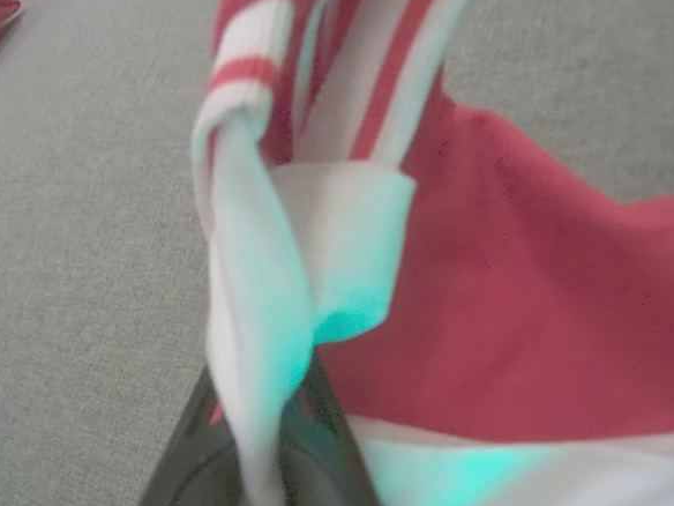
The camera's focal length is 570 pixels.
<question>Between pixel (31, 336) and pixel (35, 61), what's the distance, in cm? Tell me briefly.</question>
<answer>About 24.0 centimeters apart.</answer>
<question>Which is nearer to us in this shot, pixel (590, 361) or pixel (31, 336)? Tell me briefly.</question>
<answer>Looks like pixel (590, 361).</answer>
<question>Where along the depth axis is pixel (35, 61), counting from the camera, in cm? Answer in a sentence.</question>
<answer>That's 37.6 centimeters.</answer>
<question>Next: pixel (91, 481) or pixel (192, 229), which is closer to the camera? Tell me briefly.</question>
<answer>Going with pixel (91, 481).</answer>
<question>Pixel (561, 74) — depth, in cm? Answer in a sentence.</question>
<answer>The camera is 17.7 centimeters from pixel (561, 74).</answer>
